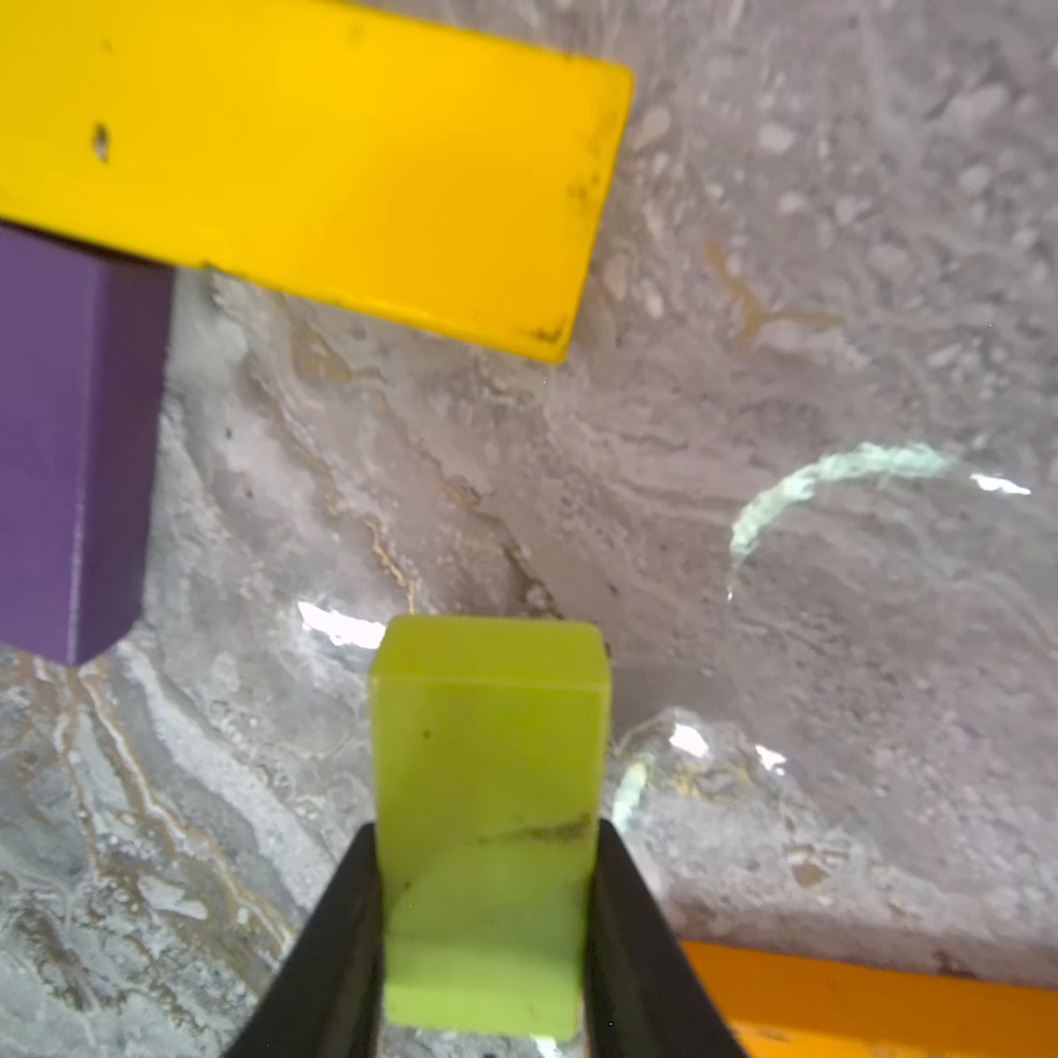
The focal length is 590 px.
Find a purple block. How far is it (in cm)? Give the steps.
Location: (32, 431)
Edge pixels: (3, 641), (44, 234)
Apparent span = sqrt((44 - 3)**2 + (641 - 234)**2) = 409 px
Actual span ~ 6.0 cm
Distance from the camera = focal length * actual span / apparent span = 590 * 6.0 / 409 = 8.7 cm
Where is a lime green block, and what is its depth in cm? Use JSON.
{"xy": [487, 722], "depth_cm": 7.3}
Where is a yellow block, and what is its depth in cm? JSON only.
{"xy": [253, 155], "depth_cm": 7.0}
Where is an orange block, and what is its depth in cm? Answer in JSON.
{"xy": [894, 1002], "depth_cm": 10.2}
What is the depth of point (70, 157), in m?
0.073
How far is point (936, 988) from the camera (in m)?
0.104
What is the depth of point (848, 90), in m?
0.072
